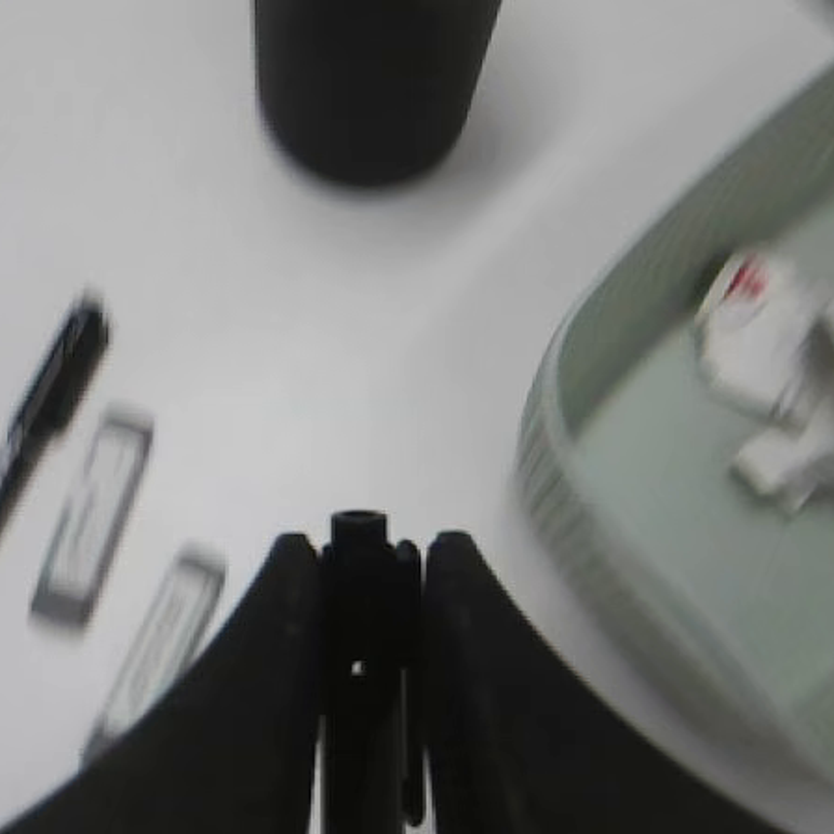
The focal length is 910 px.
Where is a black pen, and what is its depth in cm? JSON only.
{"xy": [43, 414], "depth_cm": 29.5}
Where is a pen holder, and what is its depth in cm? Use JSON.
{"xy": [367, 82], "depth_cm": 27.9}
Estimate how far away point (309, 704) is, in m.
0.098
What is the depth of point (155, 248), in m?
0.320
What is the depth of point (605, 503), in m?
0.310
